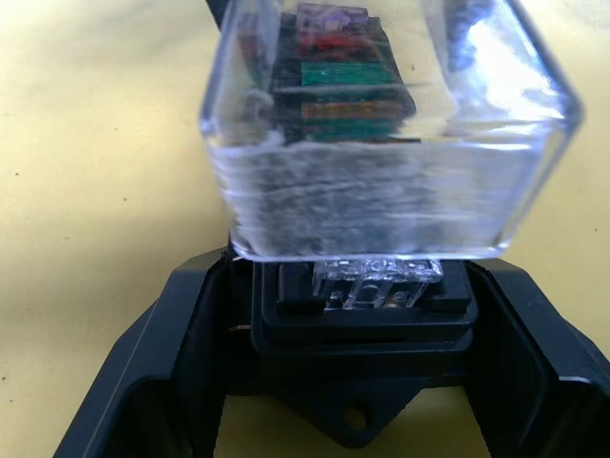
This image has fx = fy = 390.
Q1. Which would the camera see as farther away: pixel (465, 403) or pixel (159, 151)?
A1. Pixel (159, 151)

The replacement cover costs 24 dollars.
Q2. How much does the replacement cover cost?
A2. The replacement cover costs 24 dollars.

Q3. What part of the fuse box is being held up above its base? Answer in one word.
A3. Cover

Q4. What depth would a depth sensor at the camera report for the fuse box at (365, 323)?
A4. 6.6 centimetres

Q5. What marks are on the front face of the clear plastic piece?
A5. Fine scratches and scuffs

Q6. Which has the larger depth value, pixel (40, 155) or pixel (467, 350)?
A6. Pixel (40, 155)

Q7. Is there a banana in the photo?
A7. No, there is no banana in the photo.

